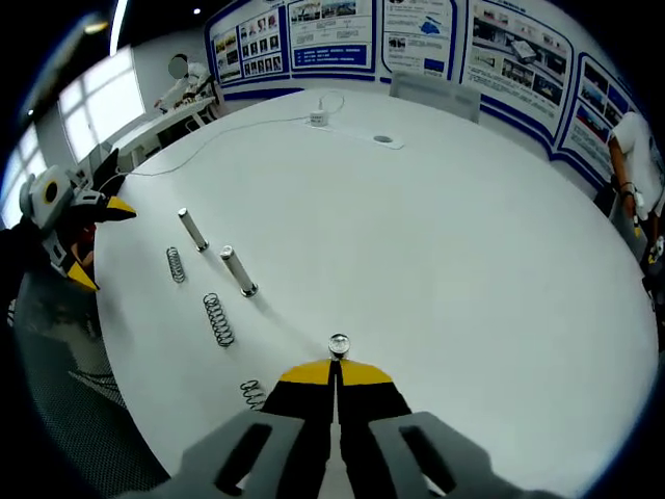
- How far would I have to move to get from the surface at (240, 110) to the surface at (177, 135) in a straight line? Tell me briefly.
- About 79.7 in.
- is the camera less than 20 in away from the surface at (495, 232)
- Yes
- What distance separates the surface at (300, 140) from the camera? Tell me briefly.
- 16.0 in, roughly.
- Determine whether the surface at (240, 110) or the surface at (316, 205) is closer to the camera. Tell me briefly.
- The surface at (316, 205).
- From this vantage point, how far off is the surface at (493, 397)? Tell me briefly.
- Roughly 4.8 in from the viewpoint.
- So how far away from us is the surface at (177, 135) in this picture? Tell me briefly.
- The camera is 69.8 in from the surface at (177, 135).
